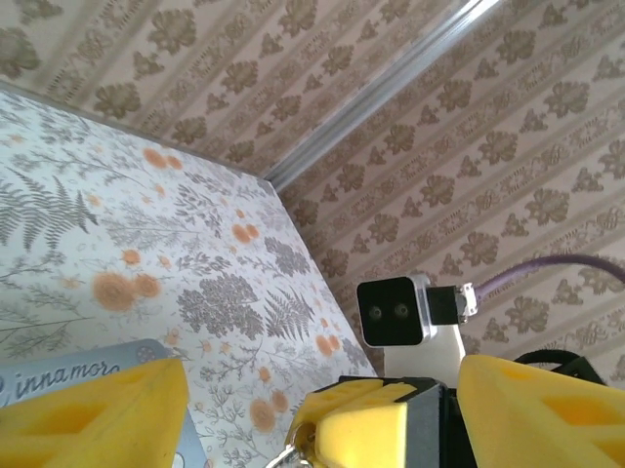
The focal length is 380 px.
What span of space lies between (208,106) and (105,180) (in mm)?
254

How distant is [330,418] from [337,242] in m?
0.715

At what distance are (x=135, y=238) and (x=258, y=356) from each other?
21.7 centimetres

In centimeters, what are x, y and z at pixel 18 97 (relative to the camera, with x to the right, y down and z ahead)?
(-35.1, -16.1, 44.4)

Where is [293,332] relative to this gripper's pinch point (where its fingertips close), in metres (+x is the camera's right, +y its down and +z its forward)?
(-0.037, 0.122, 0.509)

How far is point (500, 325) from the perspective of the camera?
686 mm

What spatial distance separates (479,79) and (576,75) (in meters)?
0.162

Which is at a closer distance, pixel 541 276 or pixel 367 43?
pixel 541 276

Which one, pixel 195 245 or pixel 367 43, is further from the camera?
pixel 367 43

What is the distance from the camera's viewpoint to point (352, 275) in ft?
2.740

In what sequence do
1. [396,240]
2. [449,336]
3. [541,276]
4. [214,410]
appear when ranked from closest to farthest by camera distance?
[449,336], [214,410], [541,276], [396,240]

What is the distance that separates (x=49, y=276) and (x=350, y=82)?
0.650 m

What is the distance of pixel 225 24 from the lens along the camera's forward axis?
1.793 feet

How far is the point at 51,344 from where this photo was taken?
1.028 ft

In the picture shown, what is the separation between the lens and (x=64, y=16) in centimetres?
43.8

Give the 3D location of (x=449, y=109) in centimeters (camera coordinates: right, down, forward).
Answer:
(27.1, -25.3, 76.6)

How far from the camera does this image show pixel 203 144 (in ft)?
2.408

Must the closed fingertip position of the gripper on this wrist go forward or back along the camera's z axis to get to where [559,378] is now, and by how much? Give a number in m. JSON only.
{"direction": "back", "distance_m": 0.018}

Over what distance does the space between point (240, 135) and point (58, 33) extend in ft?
1.159

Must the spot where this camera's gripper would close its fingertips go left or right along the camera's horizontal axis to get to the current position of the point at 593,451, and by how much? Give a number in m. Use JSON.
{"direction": "right", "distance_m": 0.038}

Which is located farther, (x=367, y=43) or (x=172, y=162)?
(x=367, y=43)

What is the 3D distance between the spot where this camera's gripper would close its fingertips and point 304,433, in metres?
0.074

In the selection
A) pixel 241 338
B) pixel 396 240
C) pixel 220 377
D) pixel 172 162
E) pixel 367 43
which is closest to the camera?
pixel 220 377

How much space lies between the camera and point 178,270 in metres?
0.482

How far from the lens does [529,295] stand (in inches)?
26.34

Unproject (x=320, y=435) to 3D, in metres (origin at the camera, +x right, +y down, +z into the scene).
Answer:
(0.002, 0.078, 0.147)

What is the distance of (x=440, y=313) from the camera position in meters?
0.220
